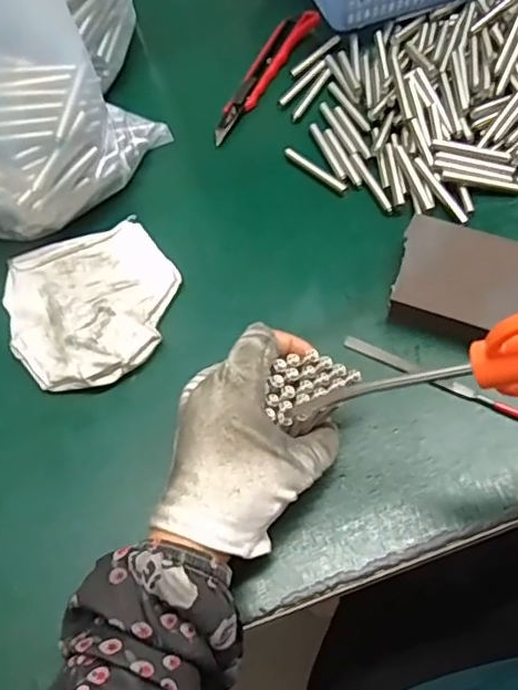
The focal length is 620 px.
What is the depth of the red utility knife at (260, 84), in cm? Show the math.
Opposite edges: (316, 10), (214, 143)
Real size parallel to the image plane ≈ 13.4 cm
Size in the image = √((316 − 214)² + (143 − 10)²) = 168 px
Depth = focal length × real size ÷ size in the image = 620 × 13.4 ÷ 168 = 49.5 cm
